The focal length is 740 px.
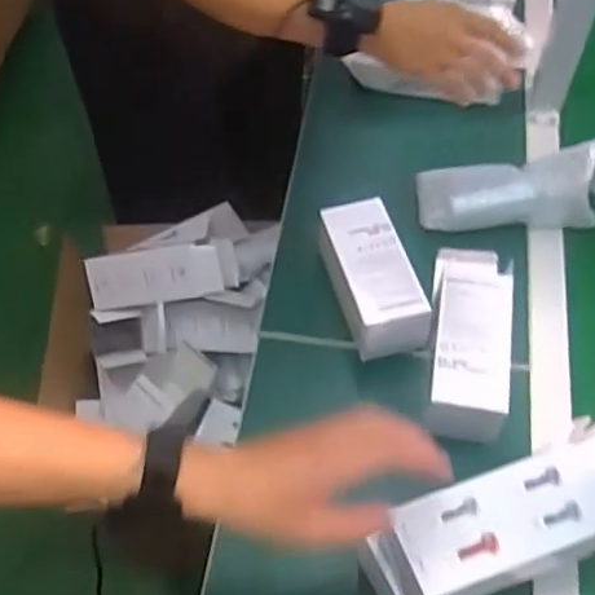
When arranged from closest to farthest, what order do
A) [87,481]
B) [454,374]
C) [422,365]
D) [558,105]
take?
[87,481] → [454,374] → [422,365] → [558,105]

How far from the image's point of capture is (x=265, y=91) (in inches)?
37.79

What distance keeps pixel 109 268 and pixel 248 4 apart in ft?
1.314

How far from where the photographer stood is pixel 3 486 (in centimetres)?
42.2

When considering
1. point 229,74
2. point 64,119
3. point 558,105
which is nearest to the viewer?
point 229,74

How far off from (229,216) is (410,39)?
0.462 m

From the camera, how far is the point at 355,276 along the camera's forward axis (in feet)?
2.594

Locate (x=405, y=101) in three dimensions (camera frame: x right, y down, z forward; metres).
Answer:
(0.152, -0.275, 1.077)

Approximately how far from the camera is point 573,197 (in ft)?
2.896

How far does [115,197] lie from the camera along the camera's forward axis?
3.683 feet

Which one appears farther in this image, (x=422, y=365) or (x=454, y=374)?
(x=422, y=365)

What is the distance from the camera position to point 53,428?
0.437m

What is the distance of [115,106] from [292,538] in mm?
733

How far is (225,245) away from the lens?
108.4cm

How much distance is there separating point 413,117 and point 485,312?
0.425 m

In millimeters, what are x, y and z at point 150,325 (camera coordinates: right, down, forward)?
(-204, 40, 1023)

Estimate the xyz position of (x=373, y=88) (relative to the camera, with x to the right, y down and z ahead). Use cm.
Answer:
(10.5, -29.1, 107.1)

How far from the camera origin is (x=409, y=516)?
559mm

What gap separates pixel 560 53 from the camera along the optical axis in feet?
3.460

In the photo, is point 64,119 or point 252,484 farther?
point 64,119

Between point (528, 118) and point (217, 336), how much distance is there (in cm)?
52.0

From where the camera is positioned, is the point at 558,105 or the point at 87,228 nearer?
the point at 558,105

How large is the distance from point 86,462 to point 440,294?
45.7 cm
